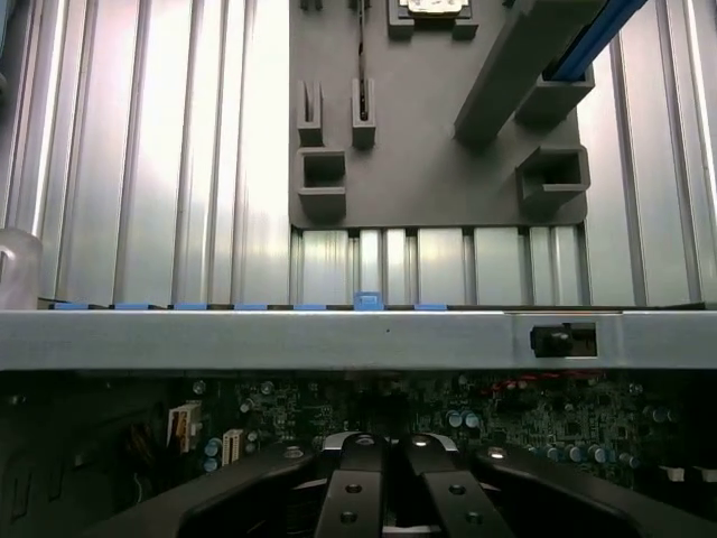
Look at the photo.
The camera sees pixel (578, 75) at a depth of 11.3 in.
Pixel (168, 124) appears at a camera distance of 12.8 in.
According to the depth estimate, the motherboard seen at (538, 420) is 10.7 in from the camera.
